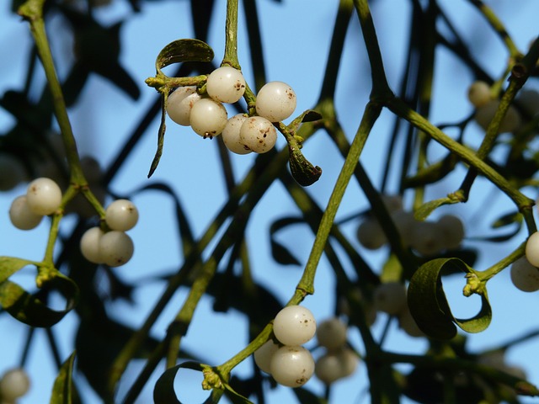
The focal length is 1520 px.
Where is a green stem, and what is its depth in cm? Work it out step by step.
Location: (337, 196)
Edges: (301, 290), (372, 102)
Apparent size = √((372 - 301)² + (290 - 102)²) = 201 px
Physical size ≈ 4.2 cm
Distance from the camera = focal length · physical size / apparent size = 1520 · 4.2 / 201 = 31.8 cm
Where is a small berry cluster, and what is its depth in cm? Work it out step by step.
Location: (239, 124)
Edges: (167, 103), (290, 115)
Apparent size = √((290 - 167)² + (115 - 103)²) = 124 px
Physical size ≈ 2.4 cm
Distance from the camera = focal length · physical size / apparent size = 1520 · 2.4 / 124 = 29.4 cm
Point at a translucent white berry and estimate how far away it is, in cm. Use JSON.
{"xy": [291, 365], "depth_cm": 31.6}
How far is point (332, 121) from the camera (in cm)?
37.1
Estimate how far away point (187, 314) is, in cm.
35.4
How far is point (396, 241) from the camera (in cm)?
35.5
